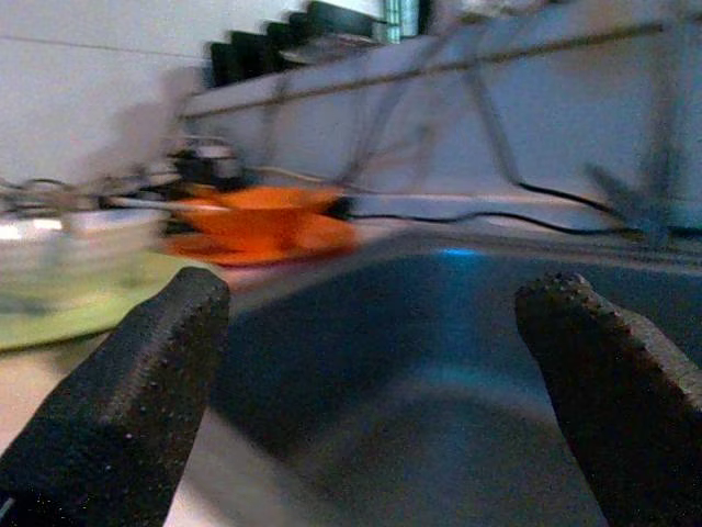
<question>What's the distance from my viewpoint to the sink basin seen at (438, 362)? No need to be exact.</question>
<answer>About 19 inches</answer>
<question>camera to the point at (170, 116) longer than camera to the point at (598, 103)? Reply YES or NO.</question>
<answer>YES</answer>
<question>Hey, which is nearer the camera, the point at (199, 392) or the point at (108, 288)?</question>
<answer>The point at (199, 392)</answer>
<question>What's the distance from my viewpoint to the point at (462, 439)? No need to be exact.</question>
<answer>About 17 inches</answer>
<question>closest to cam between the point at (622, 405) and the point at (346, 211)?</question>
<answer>The point at (622, 405)</answer>
